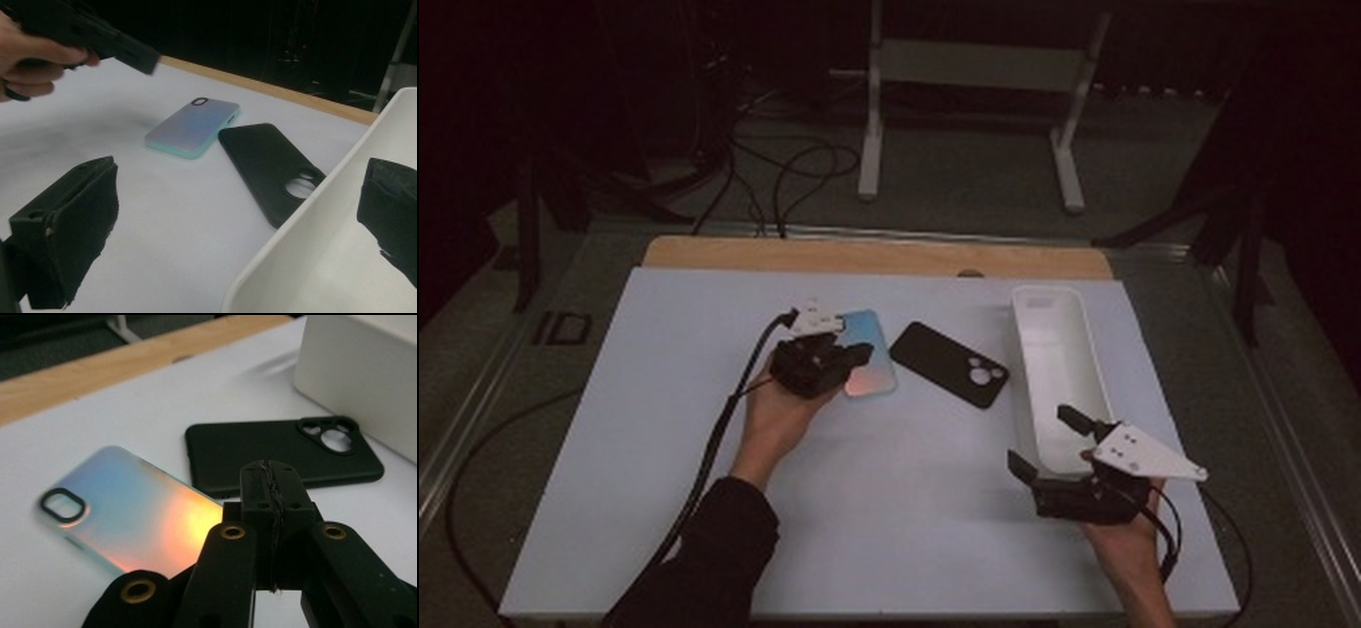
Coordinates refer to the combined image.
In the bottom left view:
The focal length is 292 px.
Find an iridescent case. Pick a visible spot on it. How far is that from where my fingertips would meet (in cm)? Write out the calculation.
Where the fingertips would meet: at (263, 495), depth ≈ 11.4 cm
Iridescent case: at (129, 513), depth ≈ 18.9 cm
Ahead = object depth − fingertip depth = 18.9 − 11.4 = 7.5 cm
Right of the fingertips ≈ -8.1 cm
Down from the fingertips ≈ 1.6 cm
Total distance = √(ahead² + right² + down²) = √(7.5² + (-8.1)² + 1.6²) = 11.2 cm
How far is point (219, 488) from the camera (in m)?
0.21
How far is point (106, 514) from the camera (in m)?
0.19
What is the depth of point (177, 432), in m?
0.26
